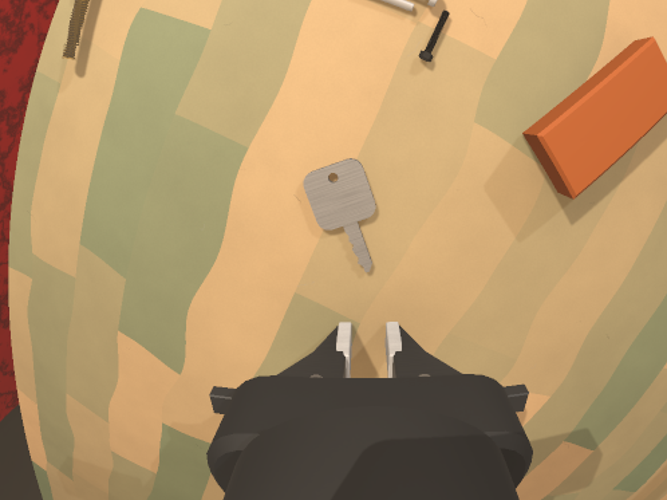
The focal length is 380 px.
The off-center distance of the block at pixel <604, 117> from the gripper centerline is 9 centimetres to the right.
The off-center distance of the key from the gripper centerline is 1 centimetre to the left.
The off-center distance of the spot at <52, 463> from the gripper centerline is 29 centimetres to the left.
